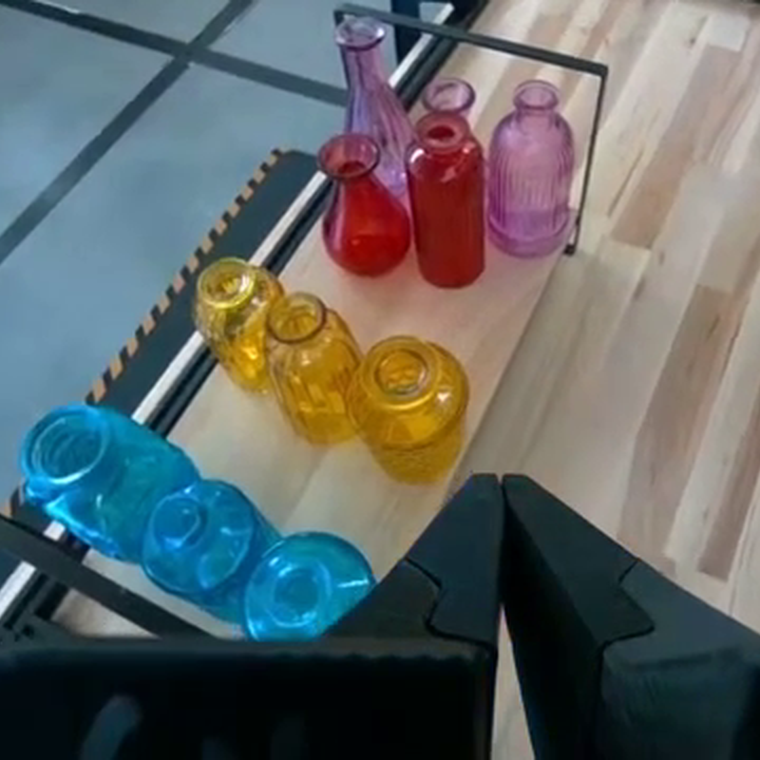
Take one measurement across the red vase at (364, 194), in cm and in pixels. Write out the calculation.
True size ≈ 10.2 cm
Opposite edges: (361, 135), (369, 274)
Size in the image = √((369 − 361)² + (274 − 135)²) = 139 px
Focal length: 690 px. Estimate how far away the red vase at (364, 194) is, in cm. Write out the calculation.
Depth = focal length × true size ÷ size in the image = 690 × 10.2 ÷ 139 = 50.6 cm
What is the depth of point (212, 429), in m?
0.480
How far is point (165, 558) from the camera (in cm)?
33.4
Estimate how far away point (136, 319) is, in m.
1.643
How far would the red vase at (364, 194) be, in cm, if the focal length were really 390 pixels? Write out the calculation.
Depth = focal length × true size ÷ size in the image = 390 × 10.2 ÷ 139 = 28.6 cm
